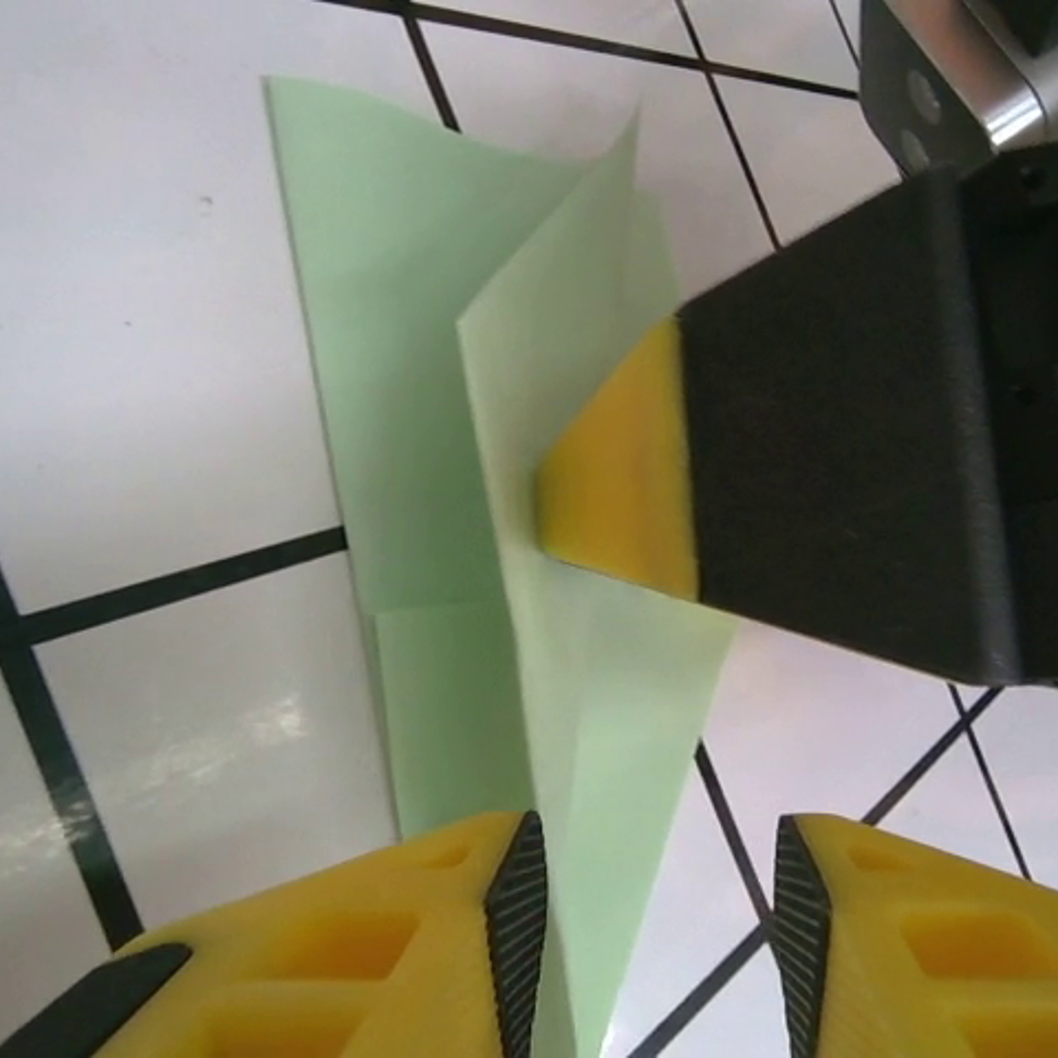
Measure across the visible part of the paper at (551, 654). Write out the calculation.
Actual span ≈ 16.6 cm
Opposite edges: (460, 137), (612, 998)
Span in the image = √((612 - 460)² + (998 - 137)²) = 874 px
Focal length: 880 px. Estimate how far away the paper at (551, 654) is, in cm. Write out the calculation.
Distance from the camera = focal length × actual span / span in the image = 880 × 16.6 / 874 = 16.7 cm
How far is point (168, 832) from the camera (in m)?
0.111
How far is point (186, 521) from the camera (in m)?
0.123
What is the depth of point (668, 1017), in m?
0.155
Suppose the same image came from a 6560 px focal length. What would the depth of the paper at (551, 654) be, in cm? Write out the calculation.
Distance from the camera = focal length × actual span / span in the image = 6560 × 16.6 / 874 = 124.6 cm
